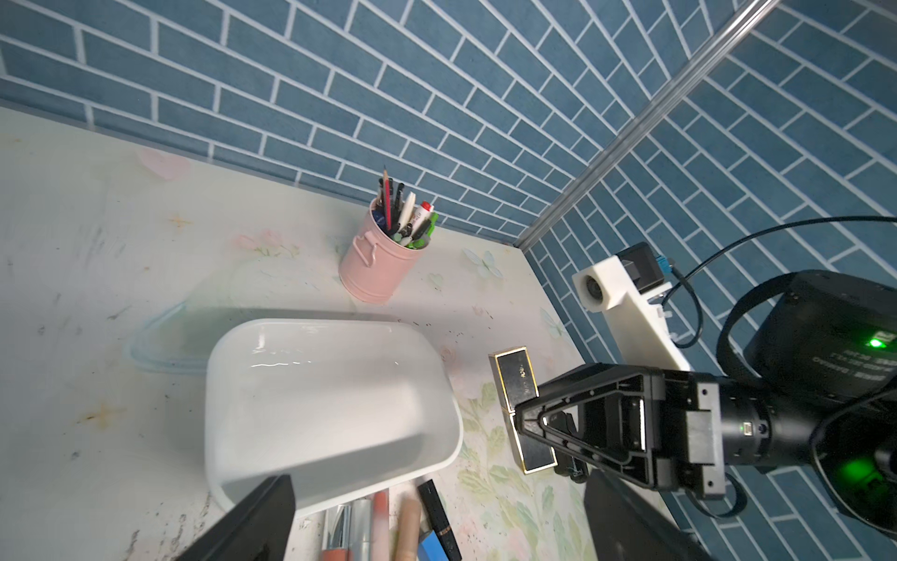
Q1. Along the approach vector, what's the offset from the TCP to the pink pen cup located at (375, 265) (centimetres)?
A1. 33.6

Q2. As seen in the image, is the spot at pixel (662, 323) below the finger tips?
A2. no

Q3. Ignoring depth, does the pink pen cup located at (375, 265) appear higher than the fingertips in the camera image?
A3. yes

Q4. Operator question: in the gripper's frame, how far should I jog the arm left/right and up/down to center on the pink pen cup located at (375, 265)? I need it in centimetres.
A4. left 8.5, down 6.5

